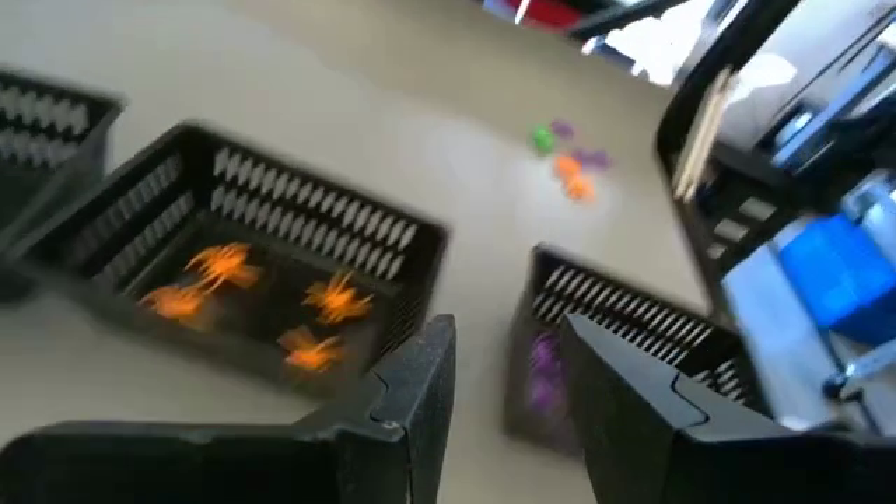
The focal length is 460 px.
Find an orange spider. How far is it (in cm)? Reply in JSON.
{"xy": [331, 296], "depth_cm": 26.3}
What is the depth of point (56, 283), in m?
0.17
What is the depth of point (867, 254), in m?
2.12
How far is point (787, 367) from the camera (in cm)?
183.2
